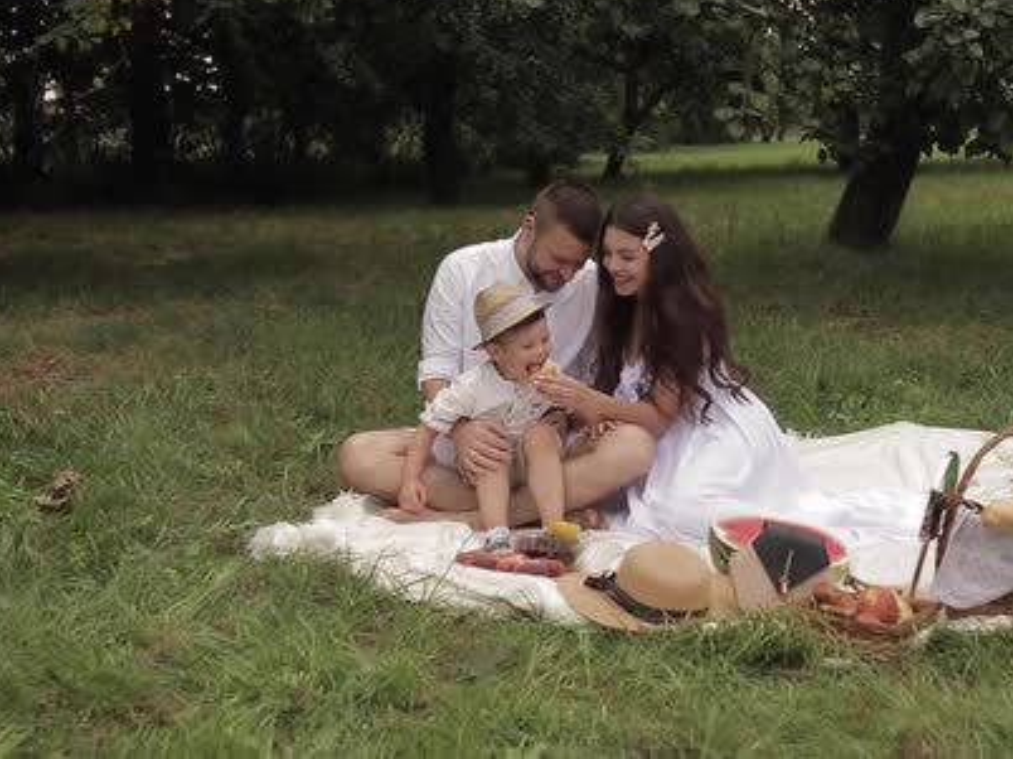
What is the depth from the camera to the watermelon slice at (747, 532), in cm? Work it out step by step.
Edge pixels: (708, 548), (841, 541)
True size across the view: about 31.9 cm
Size in the image = sqrt((841 - 708)^2 + (548 - 541)^2) = 133 px
Focal length: about 1390 px
Depth = focal length * true size / size in the image = 1390 * 31.9 / 133 = 333.4 cm
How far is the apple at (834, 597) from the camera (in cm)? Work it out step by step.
Edge pixels: (810, 593), (858, 593)
True size across the view: about 10.8 cm
Size in the image = 858 - 810 = 48 px
Depth = focal length * true size / size in the image = 1390 * 10.8 / 48 = 312.8 cm
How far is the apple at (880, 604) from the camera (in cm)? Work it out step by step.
Edge pixels: (856, 610), (911, 610)
True size across the view: about 12.3 cm
Size in the image = 911 - 856 = 55 px
Depth = focal length * true size / size in the image = 1390 * 12.3 / 55 = 310.9 cm
